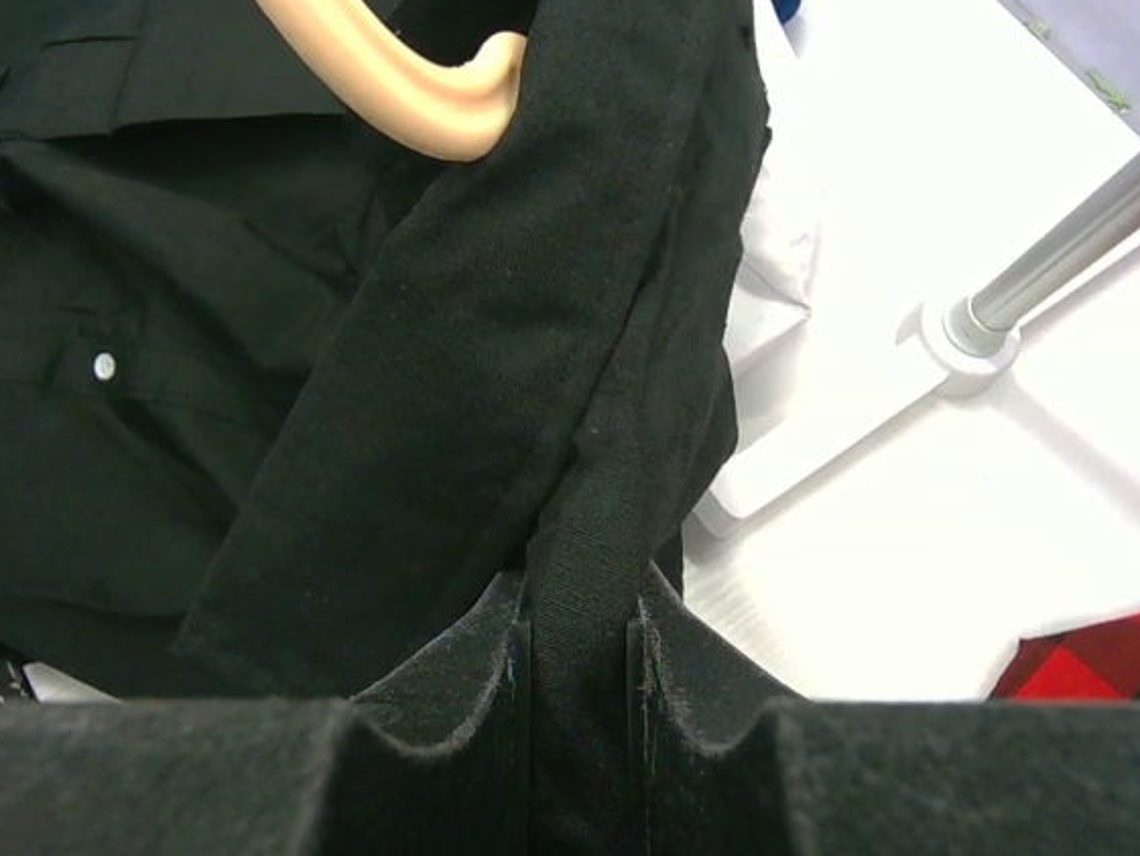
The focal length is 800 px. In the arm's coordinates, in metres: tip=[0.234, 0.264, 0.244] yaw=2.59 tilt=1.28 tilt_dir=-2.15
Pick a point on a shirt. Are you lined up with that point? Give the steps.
Shirt: at (535, 346)
Spot straight below the gripper: (580, 561)
Offset right in the picture: about -0.009 m
Offset up in the picture: about 0.017 m
Picture right, in the arm's axes = (cos(yaw), sin(yaw)) = (cos(2.59), sin(2.59)) = (-0.852, 0.524)
Picture up, in the arm's axes = (-sin(yaw), cos(yaw)) = (-0.524, -0.852)
Move = offset right * picture right + offset up * picture up = -0.009 * (-0.852, 0.524) + 0.017 * (-0.524, -0.852) = (-0.001, -0.019) m
New position = tip + move = (0.234, 0.264) + (-0.001, -0.019) = (0.233, 0.245) m
Distance to move = sqrt((-0.001)^2 + (-0.019)^2) = 0.019 m
Lined up (within 0.02 m)? 0.019 < 0.02, so yes
